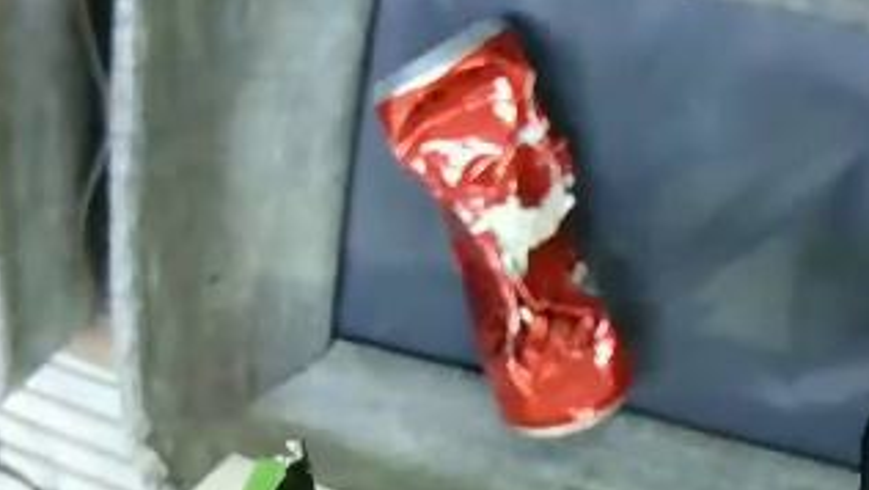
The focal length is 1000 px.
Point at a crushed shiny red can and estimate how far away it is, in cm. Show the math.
Location: (460, 114)
Opposite edges: (439, 49), (595, 422)
Size in the image = √((595 - 439)² + (422 - 49)²) = 404 px
Actual size ≈ 13.2 cm
Depth = focal length · actual size / size in the image = 1000 · 13.2 / 404 = 32.7 cm
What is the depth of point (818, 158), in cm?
32.9
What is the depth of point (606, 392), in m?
0.33
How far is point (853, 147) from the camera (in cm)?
32.5
